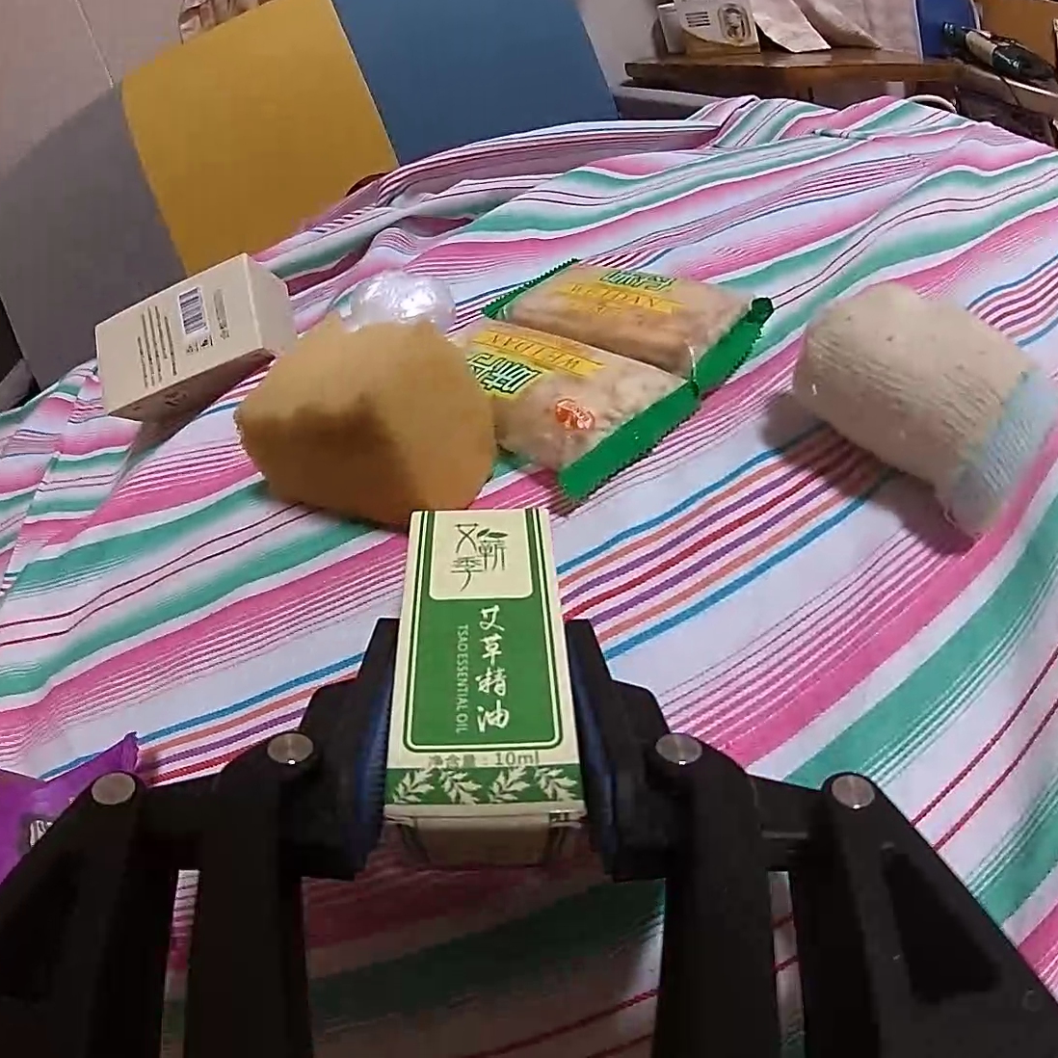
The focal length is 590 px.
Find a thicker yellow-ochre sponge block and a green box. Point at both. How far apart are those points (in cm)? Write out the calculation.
Thicker yellow-ochre sponge block: at (374, 425), depth ≈ 15.0 cm
Green box: at (486, 785), depth ≈ 8.0 cm
Offset in the image plane ≈ 6.6 cm
Depth offset = 15.0 − 8.0 = 7.0 cm
Total distance = √(offset in the image plane² + depth offset²) = √(6.6² + 7.0²) = 9.6 cm
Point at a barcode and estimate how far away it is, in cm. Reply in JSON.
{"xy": [192, 307], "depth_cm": 24.8}
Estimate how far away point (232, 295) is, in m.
0.247
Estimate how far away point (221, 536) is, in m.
0.203
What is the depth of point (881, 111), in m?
0.405
